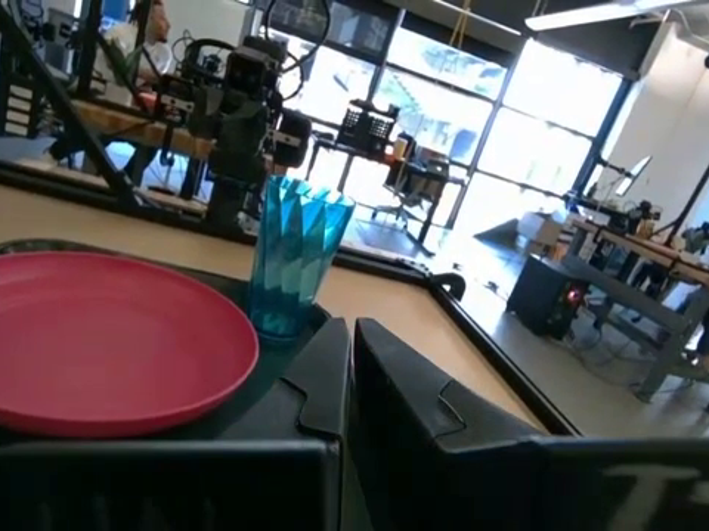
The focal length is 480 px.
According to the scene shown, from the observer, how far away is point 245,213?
758 millimetres

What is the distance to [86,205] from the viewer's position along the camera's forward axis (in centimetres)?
67.0

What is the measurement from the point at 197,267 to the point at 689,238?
154.49 inches

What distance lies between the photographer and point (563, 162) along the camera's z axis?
531.0 centimetres

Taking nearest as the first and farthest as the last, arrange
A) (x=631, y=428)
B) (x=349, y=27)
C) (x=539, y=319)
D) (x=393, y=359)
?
(x=393, y=359)
(x=631, y=428)
(x=539, y=319)
(x=349, y=27)

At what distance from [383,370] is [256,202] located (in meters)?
0.720

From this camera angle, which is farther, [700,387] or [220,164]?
[700,387]

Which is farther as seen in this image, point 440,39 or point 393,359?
point 440,39

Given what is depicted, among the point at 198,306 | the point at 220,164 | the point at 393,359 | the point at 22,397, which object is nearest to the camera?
the point at 393,359

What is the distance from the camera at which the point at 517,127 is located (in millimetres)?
5169

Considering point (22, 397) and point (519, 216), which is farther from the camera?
point (519, 216)

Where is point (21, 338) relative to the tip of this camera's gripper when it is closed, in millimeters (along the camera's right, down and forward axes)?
(-251, 37, 231)

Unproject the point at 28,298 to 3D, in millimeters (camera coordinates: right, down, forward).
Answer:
(-274, 28, 383)

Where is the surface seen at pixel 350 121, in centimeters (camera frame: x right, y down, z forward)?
(-4.1, -129.6, 434.3)

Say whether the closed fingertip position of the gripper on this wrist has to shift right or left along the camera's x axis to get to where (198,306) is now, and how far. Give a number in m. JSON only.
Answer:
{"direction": "left", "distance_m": 0.149}

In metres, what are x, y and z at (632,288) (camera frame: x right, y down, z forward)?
(1.883, 0.155, 3.418)

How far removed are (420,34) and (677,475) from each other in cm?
536.5

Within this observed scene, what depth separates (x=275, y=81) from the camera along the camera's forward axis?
56.2 cm

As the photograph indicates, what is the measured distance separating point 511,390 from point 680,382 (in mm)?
3744

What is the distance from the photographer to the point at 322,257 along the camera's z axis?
1.523ft

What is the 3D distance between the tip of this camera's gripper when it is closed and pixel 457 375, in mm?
499

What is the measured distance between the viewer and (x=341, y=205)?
0.449 meters

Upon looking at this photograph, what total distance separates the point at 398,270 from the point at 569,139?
16.646 ft

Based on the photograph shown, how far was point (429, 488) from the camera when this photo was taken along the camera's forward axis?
0.209ft

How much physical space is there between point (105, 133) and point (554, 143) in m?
4.778

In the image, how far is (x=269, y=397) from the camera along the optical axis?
6.8 cm

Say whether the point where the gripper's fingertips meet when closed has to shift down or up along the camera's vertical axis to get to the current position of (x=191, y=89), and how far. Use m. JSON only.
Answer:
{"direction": "up", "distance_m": 0.222}
